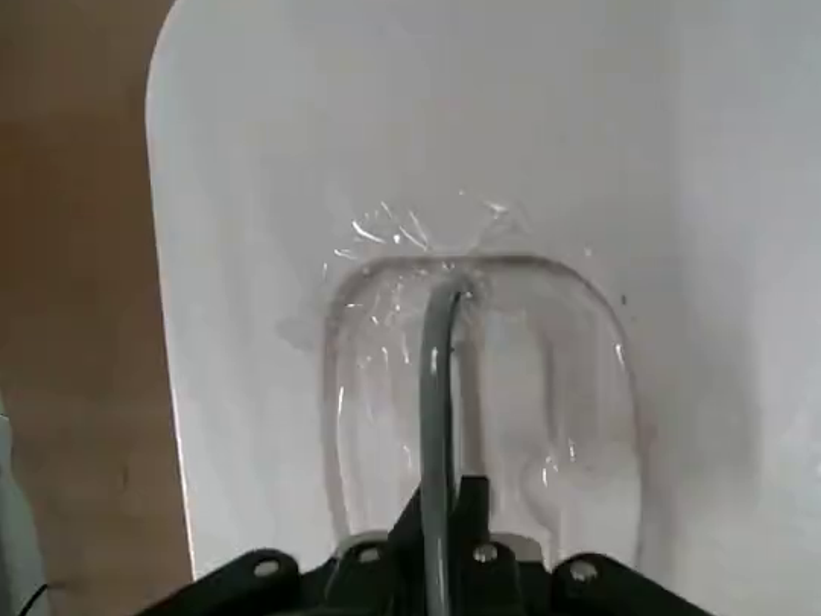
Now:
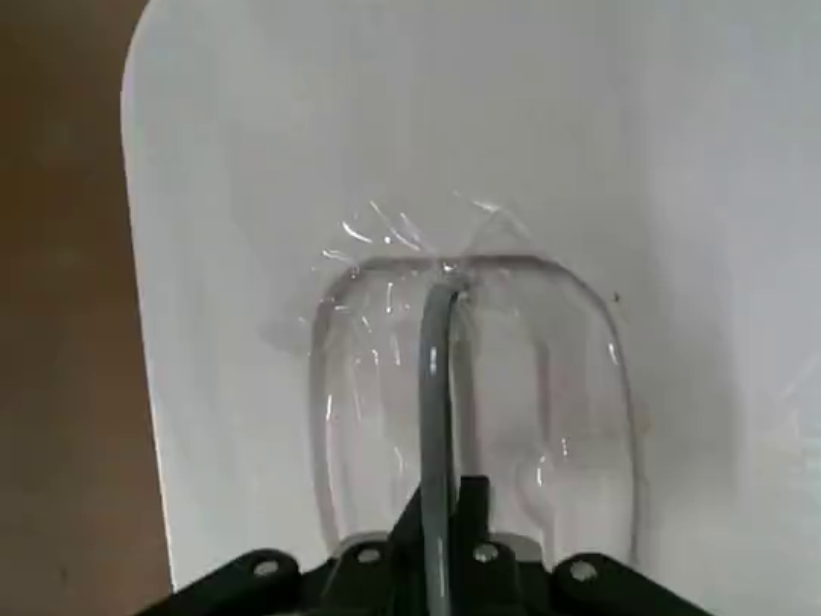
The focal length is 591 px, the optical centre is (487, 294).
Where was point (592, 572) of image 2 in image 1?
on the gripper
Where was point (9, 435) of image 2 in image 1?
[82, 350]
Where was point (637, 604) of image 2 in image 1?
on the gripper
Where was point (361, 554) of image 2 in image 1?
on the gripper
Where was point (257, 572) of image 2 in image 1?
on the gripper
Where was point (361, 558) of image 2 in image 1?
on the gripper
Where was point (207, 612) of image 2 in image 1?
on the gripper
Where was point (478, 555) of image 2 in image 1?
on the gripper
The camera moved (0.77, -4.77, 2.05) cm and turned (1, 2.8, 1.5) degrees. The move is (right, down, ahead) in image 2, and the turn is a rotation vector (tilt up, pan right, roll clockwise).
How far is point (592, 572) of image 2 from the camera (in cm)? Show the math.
In image 1: it moves with the camera, so can't triangulate
Depth by eye ≈ 10.2 cm
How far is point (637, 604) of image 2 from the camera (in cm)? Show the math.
In image 1: it moves with the camera, so can't triangulate
Depth by eye ≈ 9.4 cm
